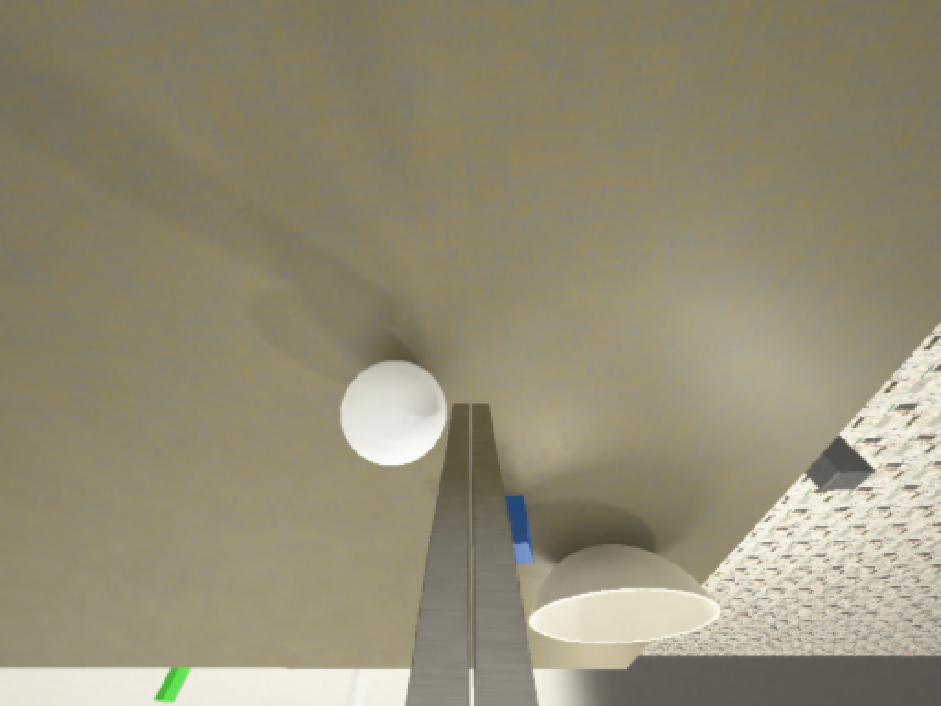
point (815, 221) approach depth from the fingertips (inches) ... 1.0
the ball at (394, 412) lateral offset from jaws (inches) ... 1.1 left
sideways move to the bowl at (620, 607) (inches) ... 5.2 right
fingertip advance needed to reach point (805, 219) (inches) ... 1.0
